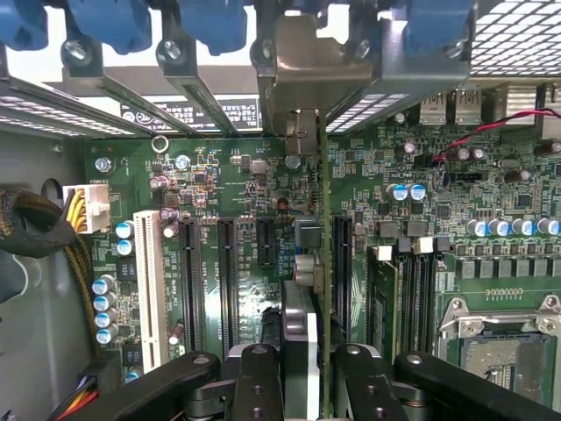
The motherboard at pixel (263, 228) is at a depth of 18.3 cm.
Pixel (519, 377) lies at roughly 20.0 cm from the camera.
The gpu at pixel (309, 308) lies at roughly 12.0 cm from the camera.
Straight-line distance, the gpu at pixel (309, 308) to the motherboard at pixel (263, 228): 7.1 cm.
